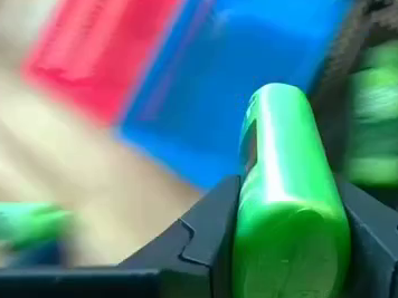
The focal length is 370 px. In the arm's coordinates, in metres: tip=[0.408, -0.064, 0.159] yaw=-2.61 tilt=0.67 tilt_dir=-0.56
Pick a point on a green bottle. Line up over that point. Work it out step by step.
Green bottle: at (281, 213)
Where the gripper would land: (287, 195)
Offset right in the picture ≈ 0.008 m
Offset up in the picture ≈ -0.006 m
Picture right, in the arm's axes = (cos(yaw), sin(yaw)) = (cos(-2.61), sin(-2.61)) = (-0.862, -0.507)
Picture up, in the arm's axes = (-sin(yaw), cos(yaw)) = (0.507, -0.862)
Move = offset right × picture right + offset up × picture up = 0.008 × (-0.862, -0.507) + (-0.006) × (0.507, -0.862) = (-0.010, 0.001) m
Target = tip + move = (0.408, -0.064) + (-0.010, 0.001) = (0.398, -0.063) m
Distance to move = √((-0.010)² + 0.001²) = 0.010 m
Lined up already (within 0.02 m)? 0.010 < 0.02, so yes
